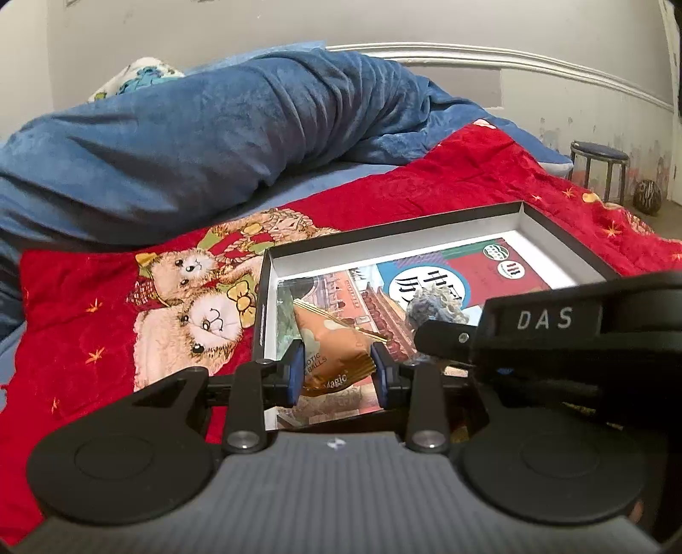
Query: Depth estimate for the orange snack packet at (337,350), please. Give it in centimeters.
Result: 14.5 centimeters
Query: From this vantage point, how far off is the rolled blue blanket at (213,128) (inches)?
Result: 18.2 inches
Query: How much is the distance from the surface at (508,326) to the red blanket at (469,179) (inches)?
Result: 20.7 inches
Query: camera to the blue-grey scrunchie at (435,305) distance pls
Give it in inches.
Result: 7.0 inches
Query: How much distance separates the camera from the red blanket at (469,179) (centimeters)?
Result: 54.0 centimeters
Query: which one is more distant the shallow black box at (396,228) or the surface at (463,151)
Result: the surface at (463,151)
